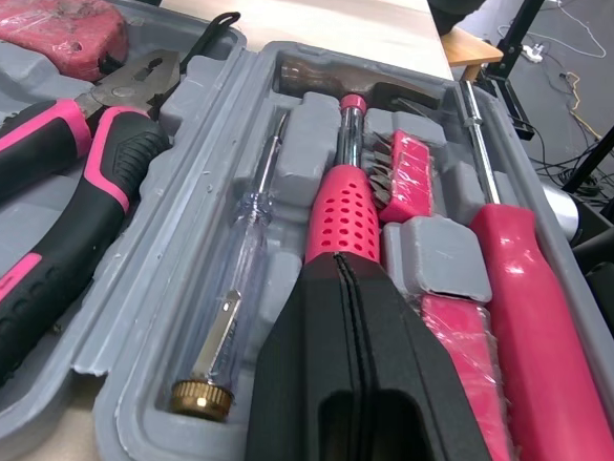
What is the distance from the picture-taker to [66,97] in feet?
0.47

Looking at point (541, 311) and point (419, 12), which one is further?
point (419, 12)

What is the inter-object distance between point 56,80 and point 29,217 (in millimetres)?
68

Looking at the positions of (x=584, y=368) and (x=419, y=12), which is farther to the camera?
(x=419, y=12)

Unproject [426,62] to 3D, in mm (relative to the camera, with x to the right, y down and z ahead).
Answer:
(80, -112, 277)

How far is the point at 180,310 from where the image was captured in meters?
0.10

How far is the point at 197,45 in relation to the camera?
0.18 m

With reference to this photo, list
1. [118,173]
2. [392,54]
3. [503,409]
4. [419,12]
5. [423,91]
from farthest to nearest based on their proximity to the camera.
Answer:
[419,12] → [392,54] → [423,91] → [118,173] → [503,409]

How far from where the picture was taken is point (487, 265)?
0.431ft

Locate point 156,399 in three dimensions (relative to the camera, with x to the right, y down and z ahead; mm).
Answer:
(-31, 35, 84)

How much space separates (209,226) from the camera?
0.387ft

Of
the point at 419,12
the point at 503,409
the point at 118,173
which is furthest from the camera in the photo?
the point at 419,12

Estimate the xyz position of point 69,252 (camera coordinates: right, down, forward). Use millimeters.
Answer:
(-58, 5, 99)

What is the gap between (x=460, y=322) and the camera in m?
0.11

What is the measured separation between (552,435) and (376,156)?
102mm

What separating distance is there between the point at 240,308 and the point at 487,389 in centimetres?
6.2

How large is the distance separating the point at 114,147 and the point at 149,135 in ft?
0.04

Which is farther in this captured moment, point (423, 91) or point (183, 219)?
point (423, 91)

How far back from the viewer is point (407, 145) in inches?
6.39

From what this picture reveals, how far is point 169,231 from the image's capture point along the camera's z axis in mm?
112

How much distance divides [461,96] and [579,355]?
135 mm

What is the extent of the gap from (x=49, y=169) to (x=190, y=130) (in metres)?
0.05

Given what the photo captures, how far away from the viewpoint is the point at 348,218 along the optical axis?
0.412 ft
